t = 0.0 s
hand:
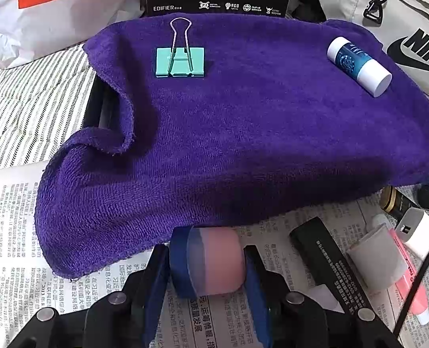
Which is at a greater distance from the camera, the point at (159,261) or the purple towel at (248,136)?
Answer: the purple towel at (248,136)
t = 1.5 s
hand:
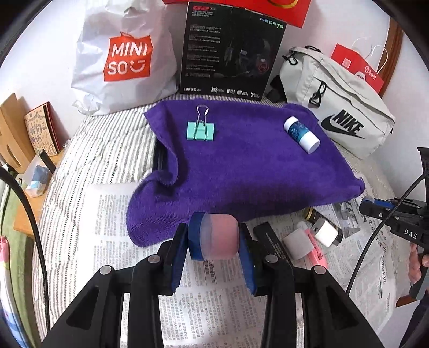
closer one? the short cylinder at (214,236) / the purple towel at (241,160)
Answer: the short cylinder
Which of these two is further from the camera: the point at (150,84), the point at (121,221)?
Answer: the point at (150,84)
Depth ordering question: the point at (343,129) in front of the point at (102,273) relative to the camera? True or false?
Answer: false
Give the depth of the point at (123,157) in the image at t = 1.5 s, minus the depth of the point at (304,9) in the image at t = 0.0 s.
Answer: -11.5 centimetres
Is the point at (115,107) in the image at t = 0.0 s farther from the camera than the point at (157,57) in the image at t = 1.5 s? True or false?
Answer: false
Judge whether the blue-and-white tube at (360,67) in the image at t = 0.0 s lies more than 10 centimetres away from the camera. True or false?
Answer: true
